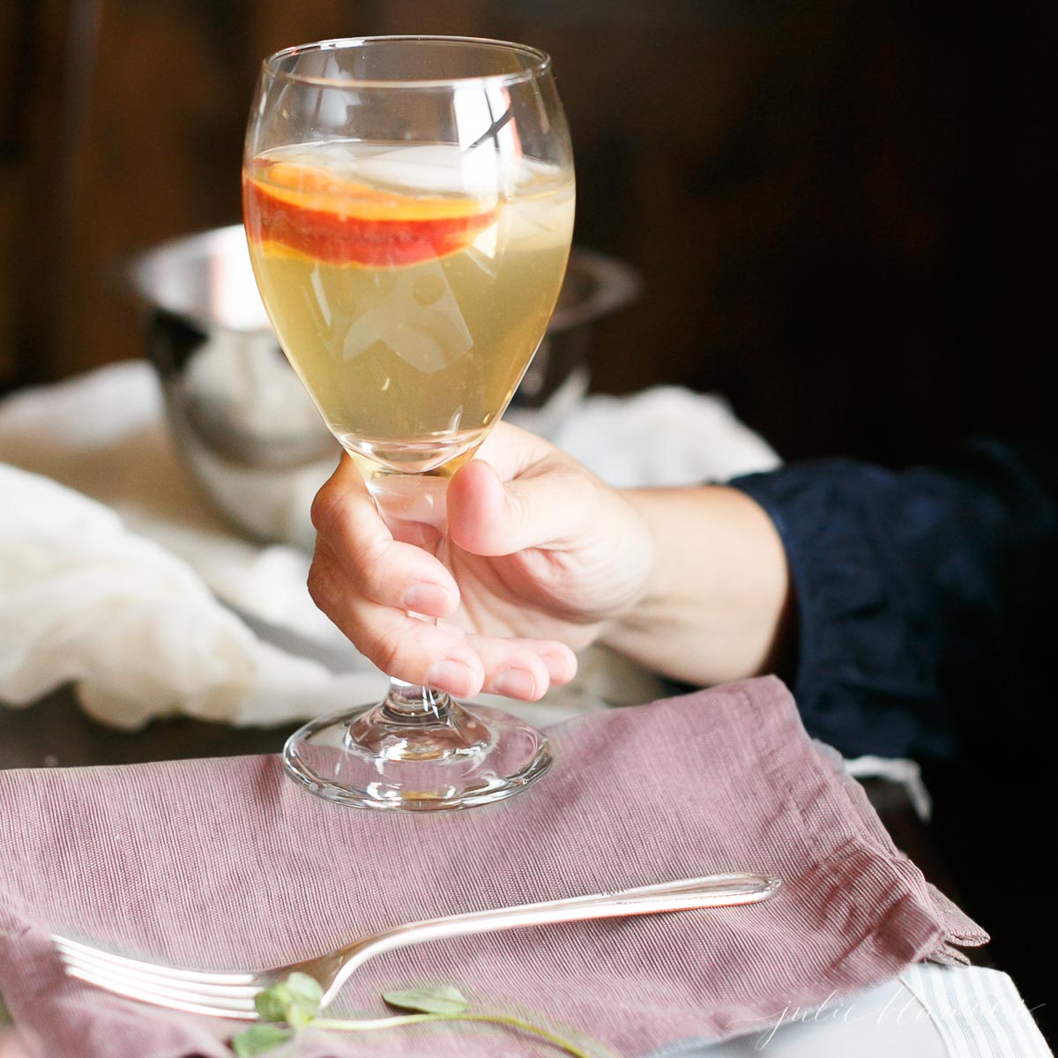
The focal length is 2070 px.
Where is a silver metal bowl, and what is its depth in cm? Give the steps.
Location: (269, 398)
Endpoints: (163, 390), (637, 292)
Size in pixels = sqrt((637 - 163)**2 + (390 - 292)**2) = 484 px
Real size ~ 16.6 cm
Distance from the camera = focal length * real size / size in pixels = 2070 * 16.6 / 484 = 71.0 cm
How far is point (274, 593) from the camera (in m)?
0.66
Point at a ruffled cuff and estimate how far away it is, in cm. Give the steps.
Location: (858, 608)
Endpoints: (820, 462), (896, 755)
Size in pixels = sqrt((896 - 820)**2 + (755 - 462)**2) = 303 px
Real size ~ 9.6 cm
Distance from the camera = focal length * real size / size in pixels = 2070 * 9.6 / 303 = 65.6 cm
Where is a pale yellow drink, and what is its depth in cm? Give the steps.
Location: (408, 285)
Endpoints: (345, 142), (478, 443)
Size in pixels = sqrt((478 - 345)**2 + (443 - 142)**2) = 329 px
Real size ~ 7.6 cm
Distance from the camera = focal length * real size / size in pixels = 2070 * 7.6 / 329 = 47.8 cm
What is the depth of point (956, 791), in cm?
72.6
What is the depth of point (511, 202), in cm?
47.3
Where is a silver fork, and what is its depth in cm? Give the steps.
Location: (364, 948)
Endpoints: (73, 974), (777, 879)
Size in pixels = sqrt((777 - 73)**2 + (974 - 879)**2) = 710 px
Real size ~ 14.4 cm
Distance from the camera = focal length * real size / size in pixels = 2070 * 14.4 / 710 = 42.0 cm
